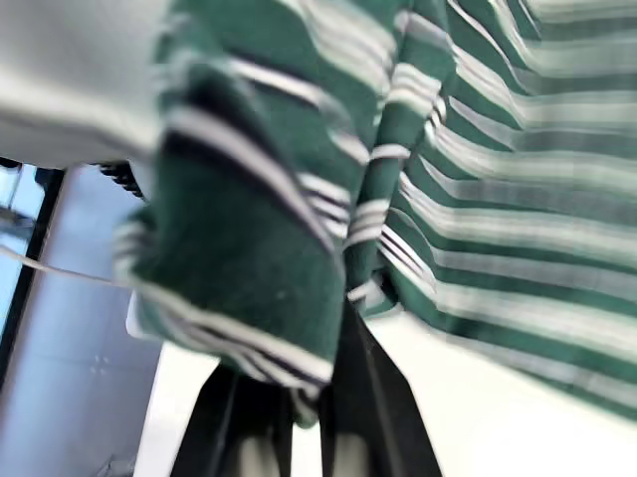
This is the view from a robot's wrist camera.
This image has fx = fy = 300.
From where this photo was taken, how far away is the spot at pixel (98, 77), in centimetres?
Looks like 7.9 cm.
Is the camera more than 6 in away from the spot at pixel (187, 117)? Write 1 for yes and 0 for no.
0
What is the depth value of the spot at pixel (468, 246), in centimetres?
Depth: 14.1 cm.
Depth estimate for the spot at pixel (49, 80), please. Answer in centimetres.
Roughly 7.6 cm from the viewpoint.
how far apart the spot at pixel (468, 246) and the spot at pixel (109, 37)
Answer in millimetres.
Around 149 mm.
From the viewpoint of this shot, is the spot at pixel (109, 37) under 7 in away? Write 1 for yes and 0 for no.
1
